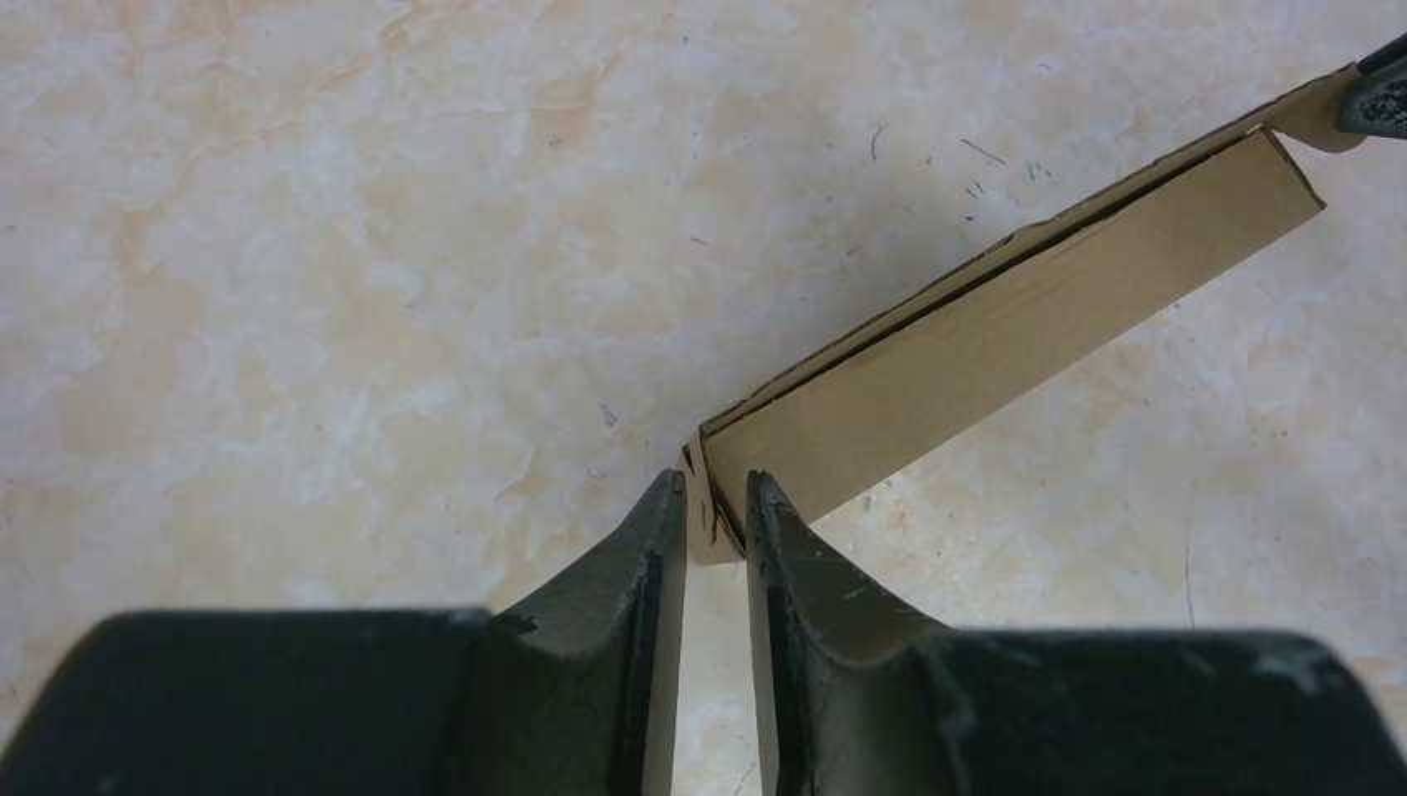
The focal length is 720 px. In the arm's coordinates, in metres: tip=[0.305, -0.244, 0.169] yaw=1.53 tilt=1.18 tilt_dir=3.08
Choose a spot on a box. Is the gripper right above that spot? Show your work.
Box: pixel (1072, 281)
Spot straight below the gripper: (712, 502)
Error right in the picture ≈ 0.094 m
Error up in the picture ≈ 0.060 m
Picture right, in the arm's axes = (cos(yaw), sin(yaw)) = (cos(1.53), sin(1.53)) = (0.041, 0.999)
Picture up, in the arm's axes = (-sin(yaw), cos(yaw)) = (-0.999, 0.041)
Move = error right * picture right + error up * picture up = 0.094 * (0.041, 0.999) + 0.060 * (-0.999, 0.041) = (-0.056, 0.096) m
Goal = tip + move = (0.305, -0.244) + (-0.056, 0.096) = (0.249, -0.148) m
Length of the move = sqrt((-0.056)^2 + 0.096^2) = 0.111 m
Lined up (within 0.02 m)? 0.111 >= 0.02, so no
